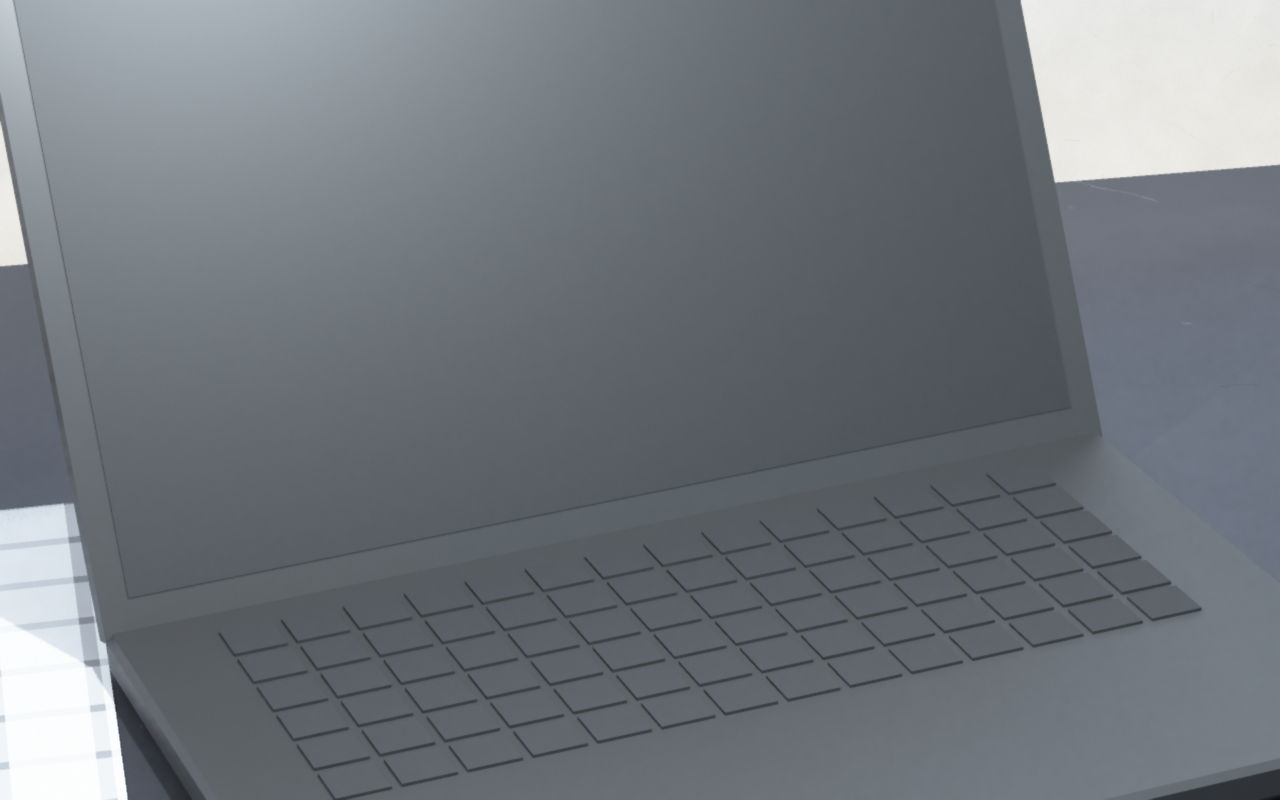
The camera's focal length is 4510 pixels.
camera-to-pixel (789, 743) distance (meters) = 1.24
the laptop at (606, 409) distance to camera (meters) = 1.37
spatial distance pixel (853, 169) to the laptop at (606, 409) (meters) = 0.11
